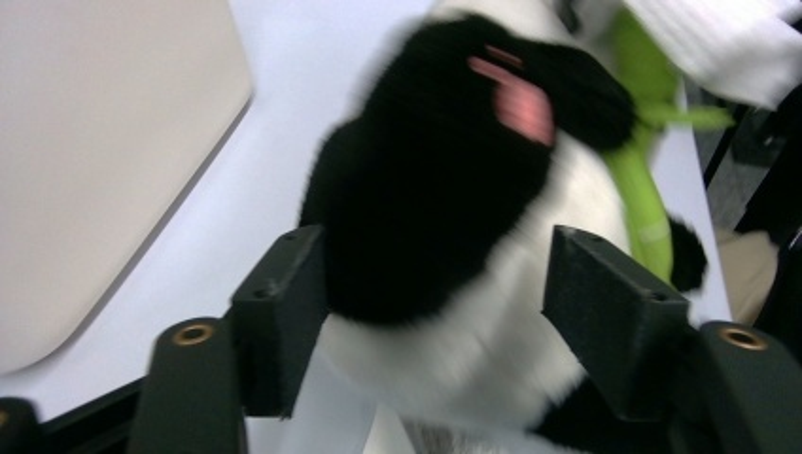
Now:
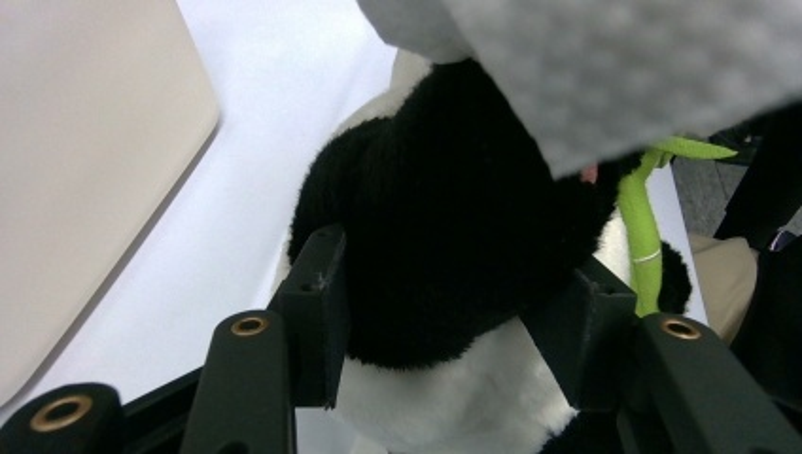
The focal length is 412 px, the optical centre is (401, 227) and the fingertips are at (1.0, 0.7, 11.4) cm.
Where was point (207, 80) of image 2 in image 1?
[243, 54]
